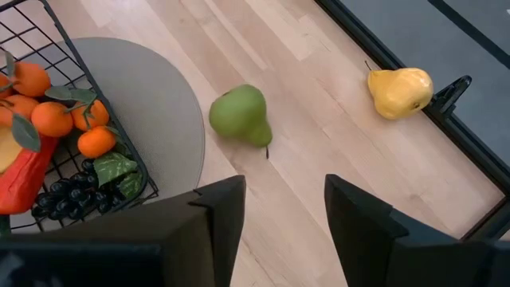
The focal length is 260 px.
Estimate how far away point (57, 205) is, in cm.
31.2
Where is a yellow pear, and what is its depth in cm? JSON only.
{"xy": [400, 92], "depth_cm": 35.2}
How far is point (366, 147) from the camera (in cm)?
39.1
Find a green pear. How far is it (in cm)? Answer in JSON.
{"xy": [241, 116], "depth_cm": 34.0}
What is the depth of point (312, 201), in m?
0.37
